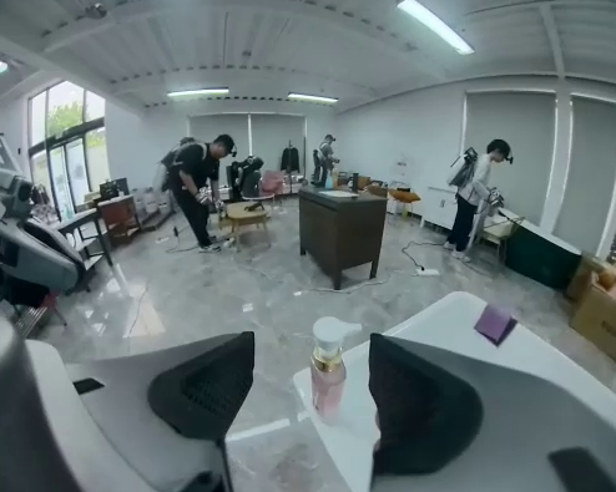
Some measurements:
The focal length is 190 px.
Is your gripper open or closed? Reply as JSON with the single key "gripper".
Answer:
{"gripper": "open"}
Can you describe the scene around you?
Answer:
I'm in a bright, white-walled room with a shiny grey floor, tall windows and long ceiling lights. A few people wearing gear on their backs are working at separate spots around a dark wooden piece of furniture. Close to me, a pump bottle and a small purple item rest on a white surface.
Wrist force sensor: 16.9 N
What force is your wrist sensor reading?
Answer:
16.9 N
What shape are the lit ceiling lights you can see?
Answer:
They are long, narrow strips.
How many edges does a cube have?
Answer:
12 edges
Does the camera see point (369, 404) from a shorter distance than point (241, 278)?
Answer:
Yes
